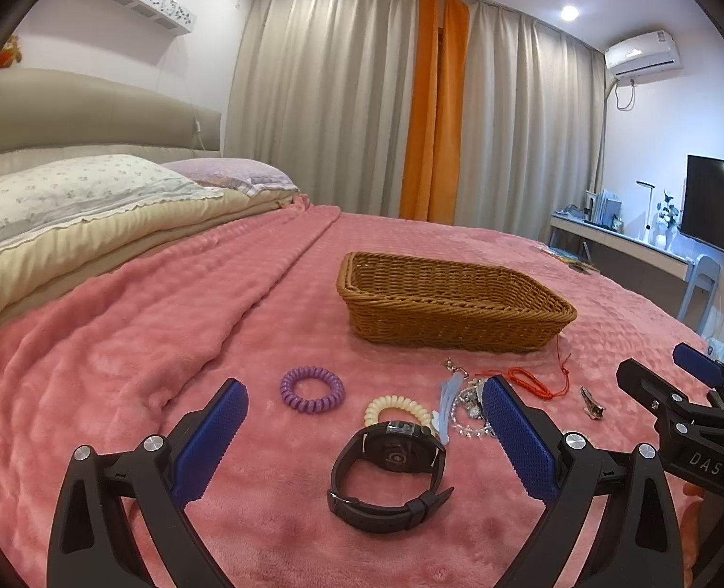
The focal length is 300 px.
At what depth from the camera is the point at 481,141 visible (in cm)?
185.0

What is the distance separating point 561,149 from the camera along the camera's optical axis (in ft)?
5.874

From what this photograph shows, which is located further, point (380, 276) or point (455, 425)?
point (380, 276)

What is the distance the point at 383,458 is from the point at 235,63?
8.686 feet

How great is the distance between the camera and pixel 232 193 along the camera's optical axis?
722mm

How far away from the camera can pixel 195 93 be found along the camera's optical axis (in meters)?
1.304

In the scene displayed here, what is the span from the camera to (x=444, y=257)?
0.728 meters

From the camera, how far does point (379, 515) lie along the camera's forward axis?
113mm

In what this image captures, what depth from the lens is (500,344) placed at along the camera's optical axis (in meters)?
0.308

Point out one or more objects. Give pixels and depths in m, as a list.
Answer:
- bed (175, 365): 0.191 m

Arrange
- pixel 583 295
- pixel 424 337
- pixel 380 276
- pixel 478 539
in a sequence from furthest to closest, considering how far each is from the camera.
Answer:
pixel 583 295, pixel 380 276, pixel 424 337, pixel 478 539

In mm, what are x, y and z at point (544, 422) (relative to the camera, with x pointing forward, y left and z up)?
(71, -55, -39)

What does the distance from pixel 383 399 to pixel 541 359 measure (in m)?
0.209

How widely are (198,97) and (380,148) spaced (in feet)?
4.287

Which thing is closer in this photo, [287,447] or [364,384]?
[287,447]

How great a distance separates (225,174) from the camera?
31.20 inches

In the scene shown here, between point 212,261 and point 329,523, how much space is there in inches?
17.83

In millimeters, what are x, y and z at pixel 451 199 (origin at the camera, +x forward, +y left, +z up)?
(2019, -652, 692)
